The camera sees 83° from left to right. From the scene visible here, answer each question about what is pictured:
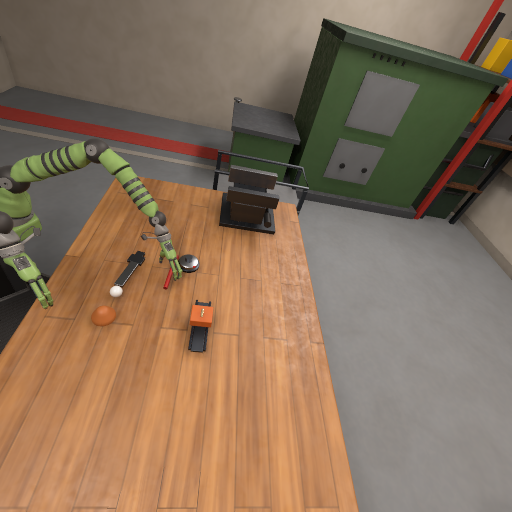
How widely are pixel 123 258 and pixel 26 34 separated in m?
4.77

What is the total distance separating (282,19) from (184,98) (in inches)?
70.66

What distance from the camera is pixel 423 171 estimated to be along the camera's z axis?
372.7cm

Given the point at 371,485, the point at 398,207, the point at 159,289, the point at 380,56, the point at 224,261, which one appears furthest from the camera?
the point at 398,207

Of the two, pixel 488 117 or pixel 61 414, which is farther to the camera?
pixel 488 117

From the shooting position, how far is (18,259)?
0.89 m

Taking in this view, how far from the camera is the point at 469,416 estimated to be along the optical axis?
7.117 ft

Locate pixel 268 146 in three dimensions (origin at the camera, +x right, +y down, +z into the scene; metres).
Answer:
(0.147, -1.290, 3.406)

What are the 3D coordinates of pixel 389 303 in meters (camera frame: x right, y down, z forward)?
(1.312, 0.467, 2.842)

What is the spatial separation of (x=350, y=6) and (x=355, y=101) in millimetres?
1861

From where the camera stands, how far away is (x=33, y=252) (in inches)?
92.88

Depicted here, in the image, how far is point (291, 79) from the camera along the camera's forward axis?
446.3 cm

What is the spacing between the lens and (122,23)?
395.4cm

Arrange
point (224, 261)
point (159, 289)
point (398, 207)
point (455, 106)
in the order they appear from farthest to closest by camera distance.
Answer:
1. point (398, 207)
2. point (455, 106)
3. point (224, 261)
4. point (159, 289)

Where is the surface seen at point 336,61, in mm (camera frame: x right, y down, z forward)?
(799, -1930, 2870)

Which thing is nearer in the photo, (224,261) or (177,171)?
(224,261)

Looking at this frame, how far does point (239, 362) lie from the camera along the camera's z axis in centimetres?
117.1

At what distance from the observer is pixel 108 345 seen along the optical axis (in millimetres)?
1105

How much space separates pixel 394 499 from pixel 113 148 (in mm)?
4390

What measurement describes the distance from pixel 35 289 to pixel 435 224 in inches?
185.71

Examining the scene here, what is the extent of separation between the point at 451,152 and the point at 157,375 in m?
4.22

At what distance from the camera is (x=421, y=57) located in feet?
9.25
